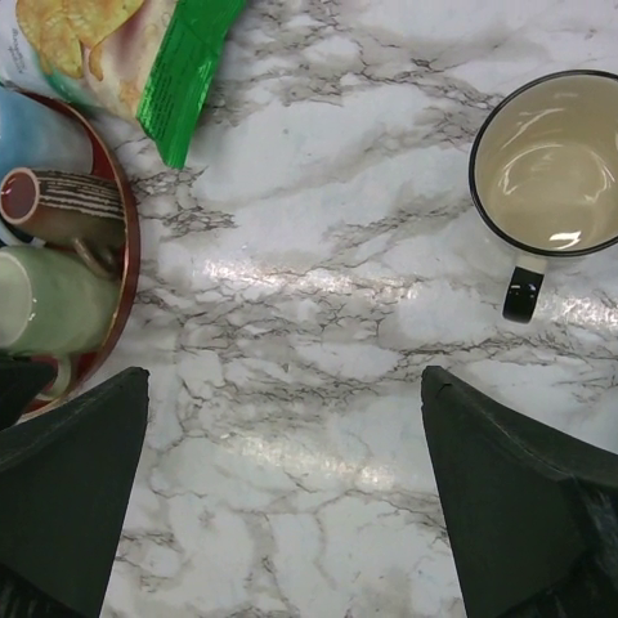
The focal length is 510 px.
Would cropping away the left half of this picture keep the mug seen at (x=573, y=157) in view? yes
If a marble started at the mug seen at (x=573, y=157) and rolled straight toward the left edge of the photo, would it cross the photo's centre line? yes
